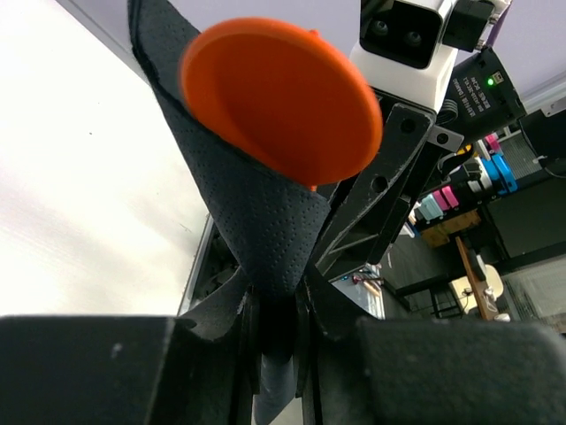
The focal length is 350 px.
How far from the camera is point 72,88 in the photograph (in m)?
0.455

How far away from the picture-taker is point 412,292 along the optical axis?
348.8 centimetres

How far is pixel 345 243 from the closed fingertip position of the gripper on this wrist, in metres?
0.064

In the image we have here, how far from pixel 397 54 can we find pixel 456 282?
3.502m

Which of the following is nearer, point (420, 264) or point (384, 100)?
point (384, 100)

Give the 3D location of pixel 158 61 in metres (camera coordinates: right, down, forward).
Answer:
(-0.028, -0.034, 0.078)

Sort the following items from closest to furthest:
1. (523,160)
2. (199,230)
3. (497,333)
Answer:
(497,333) → (199,230) → (523,160)

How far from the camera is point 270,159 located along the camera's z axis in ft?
0.280

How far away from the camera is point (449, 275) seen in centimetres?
332.0

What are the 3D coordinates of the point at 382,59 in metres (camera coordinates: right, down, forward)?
(0.052, -0.082, 0.183)

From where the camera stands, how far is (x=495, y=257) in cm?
407.5

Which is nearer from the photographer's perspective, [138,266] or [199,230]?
[138,266]

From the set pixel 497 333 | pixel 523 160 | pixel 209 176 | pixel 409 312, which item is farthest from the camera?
pixel 523 160

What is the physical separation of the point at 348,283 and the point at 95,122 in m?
0.628

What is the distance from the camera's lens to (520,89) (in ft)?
2.161

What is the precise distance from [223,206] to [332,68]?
0.042 meters

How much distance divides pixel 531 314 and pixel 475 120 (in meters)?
4.647

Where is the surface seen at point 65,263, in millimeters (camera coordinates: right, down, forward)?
(-228, 51, 358)

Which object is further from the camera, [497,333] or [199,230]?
[199,230]

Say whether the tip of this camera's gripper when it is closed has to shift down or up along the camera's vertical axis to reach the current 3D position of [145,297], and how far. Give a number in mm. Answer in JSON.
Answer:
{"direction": "down", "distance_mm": 82}

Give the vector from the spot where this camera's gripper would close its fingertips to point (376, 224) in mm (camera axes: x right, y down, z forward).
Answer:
(59, -12, 61)

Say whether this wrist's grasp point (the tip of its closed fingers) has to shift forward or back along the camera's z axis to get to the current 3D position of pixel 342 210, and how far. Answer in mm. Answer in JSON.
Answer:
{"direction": "forward", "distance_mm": 30}

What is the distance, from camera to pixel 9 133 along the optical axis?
368 mm

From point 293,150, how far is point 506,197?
4.837 metres

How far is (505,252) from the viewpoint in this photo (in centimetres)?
403.0

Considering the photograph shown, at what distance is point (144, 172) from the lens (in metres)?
0.494

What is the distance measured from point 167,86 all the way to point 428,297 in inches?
173.01
